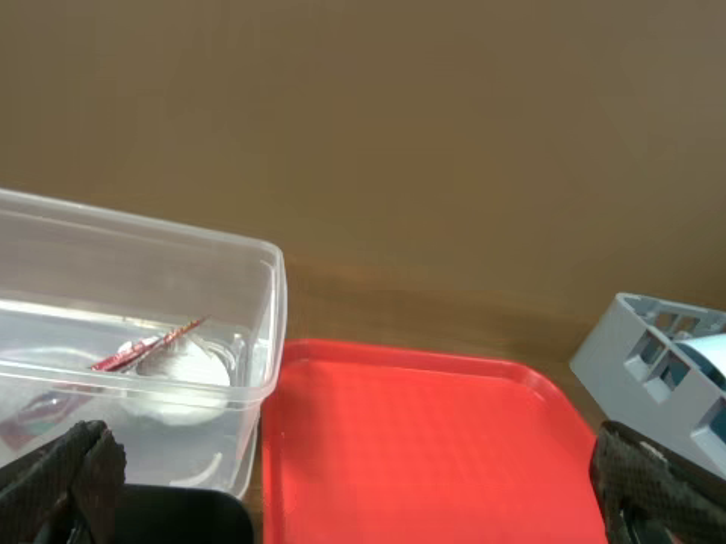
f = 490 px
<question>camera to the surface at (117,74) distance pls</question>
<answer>0.513 metres</answer>
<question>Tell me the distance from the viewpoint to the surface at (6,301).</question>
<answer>0.399 metres</answer>
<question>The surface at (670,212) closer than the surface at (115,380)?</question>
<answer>no</answer>
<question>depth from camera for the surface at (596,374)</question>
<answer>0.530 metres</answer>
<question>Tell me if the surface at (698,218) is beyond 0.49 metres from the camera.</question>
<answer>yes</answer>
